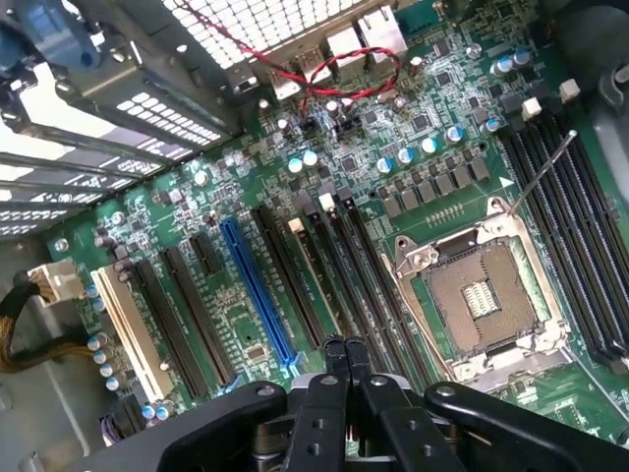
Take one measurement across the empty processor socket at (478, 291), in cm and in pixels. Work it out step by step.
True span ≈ 8.4 cm
Endpoints: (455, 233), (512, 374)
Span in the image = √((512 − 455)² + (374 − 233)²) = 152 px
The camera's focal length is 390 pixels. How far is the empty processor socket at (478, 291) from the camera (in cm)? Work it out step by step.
Depth = focal length × true span / span in the image = 390 × 8.4 / 152 = 21.6 cm
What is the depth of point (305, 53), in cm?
20.3
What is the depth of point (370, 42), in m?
0.187
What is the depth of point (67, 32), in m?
0.103
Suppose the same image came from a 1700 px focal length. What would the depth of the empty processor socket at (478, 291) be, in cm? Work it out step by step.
Depth = focal length × true span / span in the image = 1700 × 8.4 / 152 = 93.9 cm
